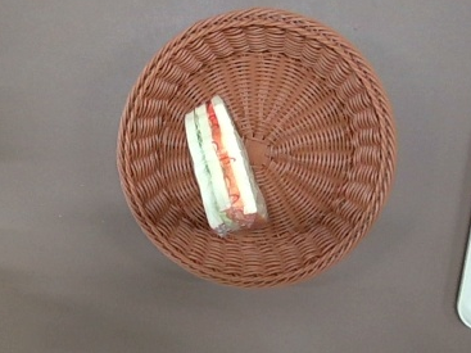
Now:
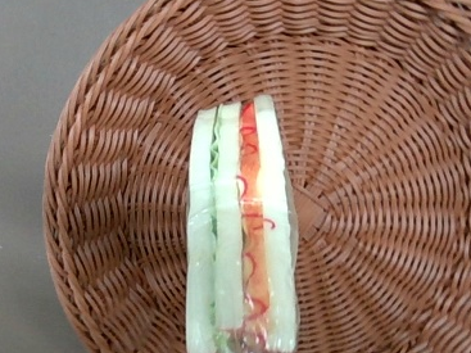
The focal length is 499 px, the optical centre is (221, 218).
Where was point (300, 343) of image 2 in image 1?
[280, 222]
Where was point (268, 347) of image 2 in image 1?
[245, 212]
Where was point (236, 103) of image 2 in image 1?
[203, 104]
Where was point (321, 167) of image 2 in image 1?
[260, 123]
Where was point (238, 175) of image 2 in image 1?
[212, 141]
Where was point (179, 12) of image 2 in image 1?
[160, 69]
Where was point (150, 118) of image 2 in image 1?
[162, 126]
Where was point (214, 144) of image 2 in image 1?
[197, 129]
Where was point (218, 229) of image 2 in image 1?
[209, 169]
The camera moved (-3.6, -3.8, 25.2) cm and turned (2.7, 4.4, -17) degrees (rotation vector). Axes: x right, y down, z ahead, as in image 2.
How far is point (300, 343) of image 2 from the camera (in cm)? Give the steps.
Match in image 1: (280, 222)
Lens distortion: small
With the camera's turn undone = (280, 222) rotated by (-2.7, -4.4, 17) degrees = (235, 257)
Shift in y = 257 − 343 = -86 px
Pixels from centre = 257 − 218 = 39 px
Depth = (focal length × move down − pixels from centre × move ahead) / shift = (499 × (-3.8) − 39 × 25.2) / (-86) = (-1896.2 − 982.8) / (-86) = -2879 / (-86) = 33.5 cm
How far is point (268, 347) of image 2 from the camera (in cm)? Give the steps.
Match in image 1: (245, 212)
Lens distortion: small
With the camera's turn undone = (245, 212) rotated by (-2.7, -4.4, 17) degrees = (204, 237)
Shift in y = 237 − 347 = -110 px
Pixels from centre = 237 − 218 = 19 px
Depth = (focal length × move down − pixels from centre × move ahead) / shift = (499 × (-3.8) − 19 × 25.2) / (-110) = (-1896.2 − 478.8) / (-110) = -2375 / (-110) = 21.6 cm
